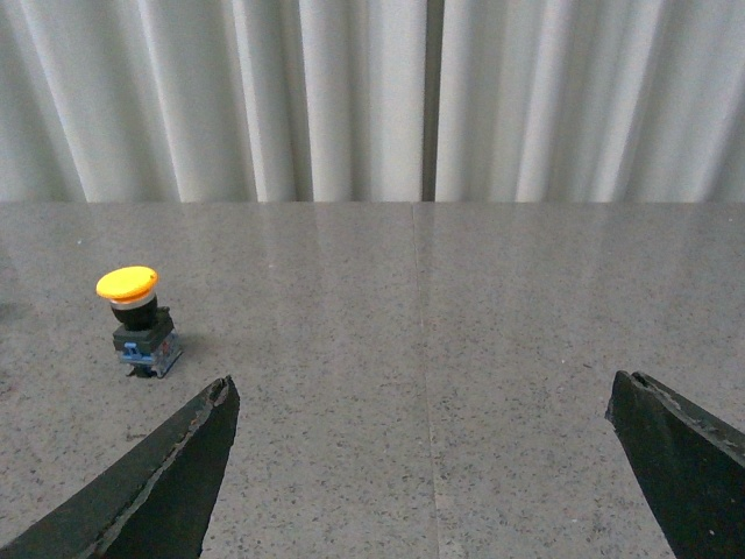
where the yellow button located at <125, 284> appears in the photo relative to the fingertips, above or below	above
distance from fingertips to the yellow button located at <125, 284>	28.4 centimeters
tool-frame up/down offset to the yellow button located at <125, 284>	down 9.0 centimeters
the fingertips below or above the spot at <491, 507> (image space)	above
